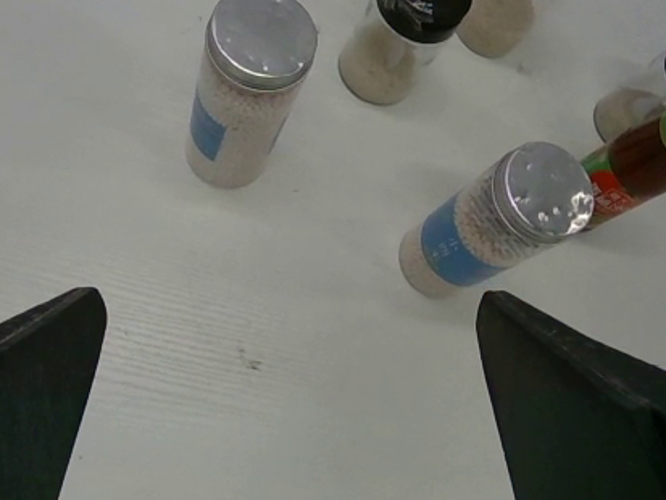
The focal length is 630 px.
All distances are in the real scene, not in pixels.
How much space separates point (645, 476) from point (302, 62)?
27.5cm

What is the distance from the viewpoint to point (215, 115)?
354mm

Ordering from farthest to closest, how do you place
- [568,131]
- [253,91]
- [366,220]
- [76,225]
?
1. [568,131]
2. [366,220]
3. [76,225]
4. [253,91]

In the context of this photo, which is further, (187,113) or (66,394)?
(187,113)

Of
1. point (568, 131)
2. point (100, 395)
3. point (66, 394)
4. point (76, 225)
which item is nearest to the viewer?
point (66, 394)

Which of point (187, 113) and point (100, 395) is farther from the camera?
point (187, 113)

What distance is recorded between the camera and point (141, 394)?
38.6 cm

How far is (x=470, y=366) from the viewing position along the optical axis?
1.500ft

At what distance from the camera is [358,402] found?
16.74 inches

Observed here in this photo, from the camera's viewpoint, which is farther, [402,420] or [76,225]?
[402,420]

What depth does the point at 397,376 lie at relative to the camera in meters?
0.439

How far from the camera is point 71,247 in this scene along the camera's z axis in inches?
15.72

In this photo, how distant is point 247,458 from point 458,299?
0.190 metres

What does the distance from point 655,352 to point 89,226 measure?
43.8 cm

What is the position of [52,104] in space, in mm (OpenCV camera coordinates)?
(-193, -101, 423)

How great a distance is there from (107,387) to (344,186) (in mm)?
216

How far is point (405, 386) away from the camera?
1.439 feet

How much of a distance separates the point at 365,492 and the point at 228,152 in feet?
0.766

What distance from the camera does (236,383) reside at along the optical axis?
1.330 feet

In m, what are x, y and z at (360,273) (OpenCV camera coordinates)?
(0.019, 0.016, 0.454)

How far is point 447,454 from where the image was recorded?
0.433m

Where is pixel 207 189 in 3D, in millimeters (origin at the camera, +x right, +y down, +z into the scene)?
(-88, -42, 438)
